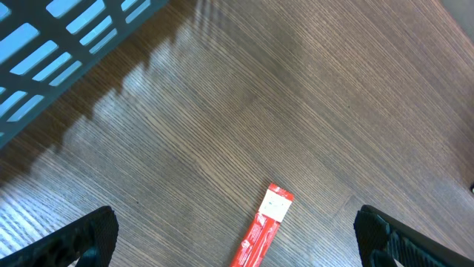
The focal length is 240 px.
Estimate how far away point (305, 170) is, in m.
0.271
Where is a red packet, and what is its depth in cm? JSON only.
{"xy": [277, 201], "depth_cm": 25.5}
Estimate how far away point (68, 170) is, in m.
0.220
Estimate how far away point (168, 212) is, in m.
0.238
